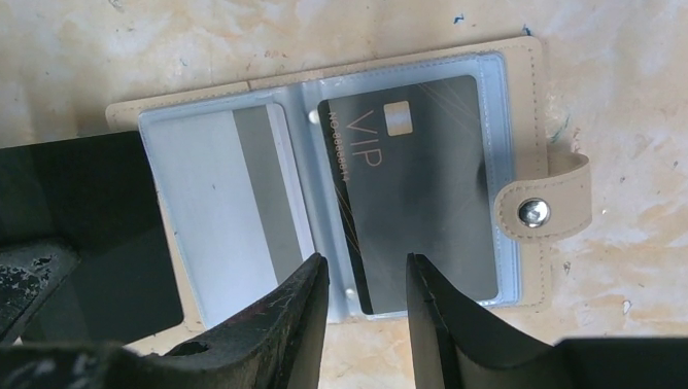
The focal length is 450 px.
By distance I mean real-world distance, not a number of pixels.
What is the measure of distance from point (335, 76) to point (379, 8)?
1.07 inches

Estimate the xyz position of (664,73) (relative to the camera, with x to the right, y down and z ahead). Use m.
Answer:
(0.107, -0.040, 0.139)

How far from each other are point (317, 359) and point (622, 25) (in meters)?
0.141

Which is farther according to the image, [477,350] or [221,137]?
[221,137]

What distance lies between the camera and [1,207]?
15.7 centimetres

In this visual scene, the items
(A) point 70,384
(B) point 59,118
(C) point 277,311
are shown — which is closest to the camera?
(A) point 70,384

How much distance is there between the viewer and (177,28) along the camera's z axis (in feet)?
0.544

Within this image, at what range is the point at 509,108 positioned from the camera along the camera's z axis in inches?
5.74

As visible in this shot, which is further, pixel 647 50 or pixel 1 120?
pixel 1 120

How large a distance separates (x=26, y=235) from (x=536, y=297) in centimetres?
18.7

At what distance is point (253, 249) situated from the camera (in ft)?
0.586

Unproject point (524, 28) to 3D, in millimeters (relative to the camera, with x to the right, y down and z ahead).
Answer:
(60, -55, 144)

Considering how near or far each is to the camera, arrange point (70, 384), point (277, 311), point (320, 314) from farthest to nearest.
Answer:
point (320, 314) → point (277, 311) → point (70, 384)

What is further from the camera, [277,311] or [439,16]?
[439,16]

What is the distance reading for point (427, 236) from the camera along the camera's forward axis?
0.535 ft

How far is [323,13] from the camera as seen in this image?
0.155m

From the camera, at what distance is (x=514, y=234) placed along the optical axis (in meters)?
0.138

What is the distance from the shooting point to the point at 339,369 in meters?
0.201

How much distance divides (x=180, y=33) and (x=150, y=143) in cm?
4.2

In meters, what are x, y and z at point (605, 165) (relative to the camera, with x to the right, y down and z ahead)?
(0.094, -0.011, 0.152)

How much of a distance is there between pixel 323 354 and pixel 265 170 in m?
0.089

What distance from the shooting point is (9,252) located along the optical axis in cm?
15.4

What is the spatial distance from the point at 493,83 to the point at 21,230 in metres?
0.168
